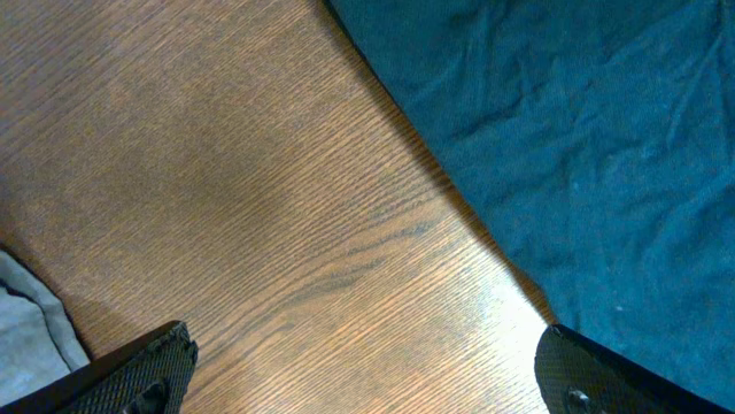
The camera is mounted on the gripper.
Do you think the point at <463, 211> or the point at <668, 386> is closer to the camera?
point at <668, 386>

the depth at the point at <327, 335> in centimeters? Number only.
21.4

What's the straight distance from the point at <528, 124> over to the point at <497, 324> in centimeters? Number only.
11.2

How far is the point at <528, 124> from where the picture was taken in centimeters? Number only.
18.8

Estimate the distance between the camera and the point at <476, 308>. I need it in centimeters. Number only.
21.2

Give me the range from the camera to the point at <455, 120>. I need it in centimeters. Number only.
18.8

